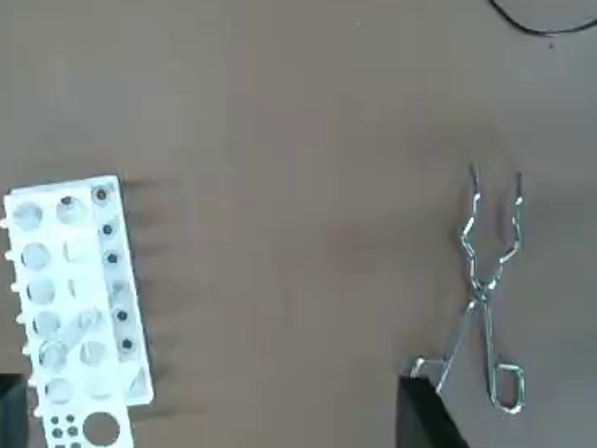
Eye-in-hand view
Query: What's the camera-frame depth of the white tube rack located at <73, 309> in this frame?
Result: 0.497 metres
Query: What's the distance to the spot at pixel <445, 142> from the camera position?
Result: 0.584 metres
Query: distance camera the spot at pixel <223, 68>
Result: 0.564 metres
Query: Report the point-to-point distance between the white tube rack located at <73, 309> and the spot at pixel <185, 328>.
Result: 0.132 metres
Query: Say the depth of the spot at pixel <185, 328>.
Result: 0.603 metres
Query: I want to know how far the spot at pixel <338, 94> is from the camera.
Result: 0.573 metres
